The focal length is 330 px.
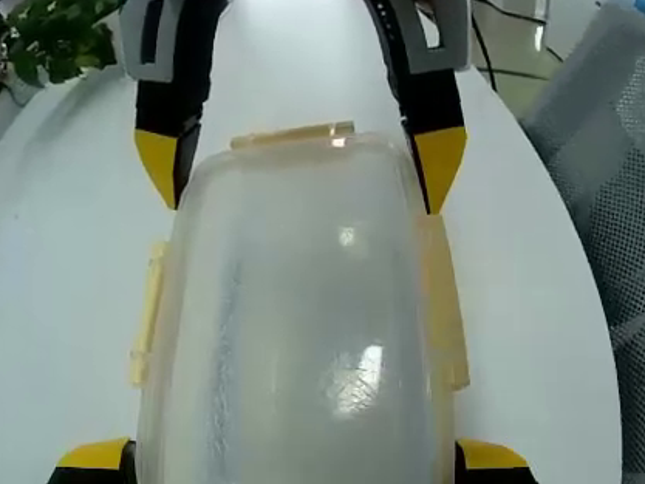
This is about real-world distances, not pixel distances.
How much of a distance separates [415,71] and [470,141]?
171 mm

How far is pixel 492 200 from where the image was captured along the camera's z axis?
21.0cm

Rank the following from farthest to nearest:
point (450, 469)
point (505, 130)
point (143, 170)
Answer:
1. point (143, 170)
2. point (505, 130)
3. point (450, 469)

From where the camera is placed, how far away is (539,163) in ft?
0.73

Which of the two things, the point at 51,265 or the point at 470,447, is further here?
the point at 51,265

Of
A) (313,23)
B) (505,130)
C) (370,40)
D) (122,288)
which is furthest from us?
(313,23)

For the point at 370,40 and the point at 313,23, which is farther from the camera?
the point at 313,23

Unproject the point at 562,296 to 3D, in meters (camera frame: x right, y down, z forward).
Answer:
(0.152, 0.027, 0.165)

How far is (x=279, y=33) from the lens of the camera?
43.5 cm

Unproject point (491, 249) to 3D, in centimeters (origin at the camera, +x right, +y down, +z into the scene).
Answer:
(10.7, 0.2, 19.0)

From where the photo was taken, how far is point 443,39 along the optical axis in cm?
9.1

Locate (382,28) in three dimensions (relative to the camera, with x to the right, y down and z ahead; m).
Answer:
(0.021, -0.073, 0.093)

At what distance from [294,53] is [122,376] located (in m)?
0.40

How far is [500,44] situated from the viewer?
1.88 metres

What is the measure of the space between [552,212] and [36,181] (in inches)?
25.95

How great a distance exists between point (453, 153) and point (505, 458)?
112 mm

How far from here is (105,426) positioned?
6.33 inches

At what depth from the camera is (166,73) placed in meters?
0.10

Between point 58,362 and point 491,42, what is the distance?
2.79 m

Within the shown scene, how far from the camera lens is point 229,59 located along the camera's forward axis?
40.7 cm

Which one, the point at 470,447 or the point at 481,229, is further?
the point at 481,229

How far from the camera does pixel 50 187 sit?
0.34m
